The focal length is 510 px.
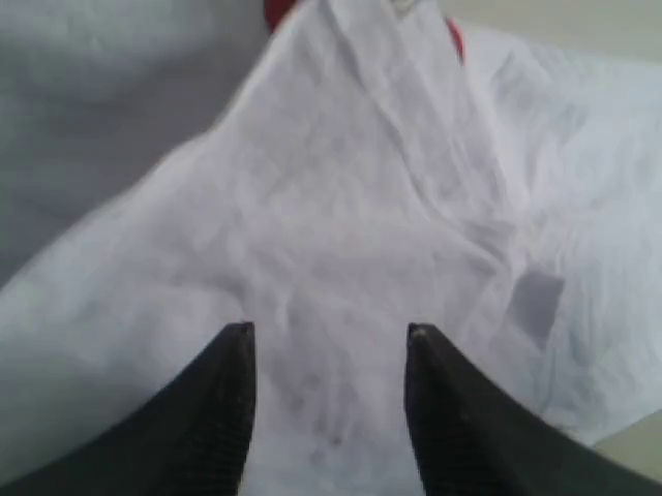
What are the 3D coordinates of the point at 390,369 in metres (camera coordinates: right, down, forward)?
(0.026, 0.060, 0.212)

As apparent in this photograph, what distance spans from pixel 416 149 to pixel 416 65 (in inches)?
1.21

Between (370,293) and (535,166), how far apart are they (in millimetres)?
139

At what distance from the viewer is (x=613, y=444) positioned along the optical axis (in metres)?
0.32

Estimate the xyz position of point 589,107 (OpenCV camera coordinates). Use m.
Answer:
(0.156, -0.070, 0.308)

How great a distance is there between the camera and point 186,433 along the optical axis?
2.86 inches

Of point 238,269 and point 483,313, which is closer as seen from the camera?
point 238,269

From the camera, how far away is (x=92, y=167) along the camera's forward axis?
156mm

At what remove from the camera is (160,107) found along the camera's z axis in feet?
0.54

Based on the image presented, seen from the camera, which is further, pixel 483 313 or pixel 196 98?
pixel 483 313

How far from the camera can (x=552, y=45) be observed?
0.31m

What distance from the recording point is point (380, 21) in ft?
0.55

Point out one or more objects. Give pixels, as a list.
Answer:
- red logo (275, 11)

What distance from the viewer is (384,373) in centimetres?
21.4

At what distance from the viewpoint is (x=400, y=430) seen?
8.57 inches

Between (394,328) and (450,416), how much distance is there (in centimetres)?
11.8

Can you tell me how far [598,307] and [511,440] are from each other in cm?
27.8

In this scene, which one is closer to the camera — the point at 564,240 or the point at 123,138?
the point at 123,138
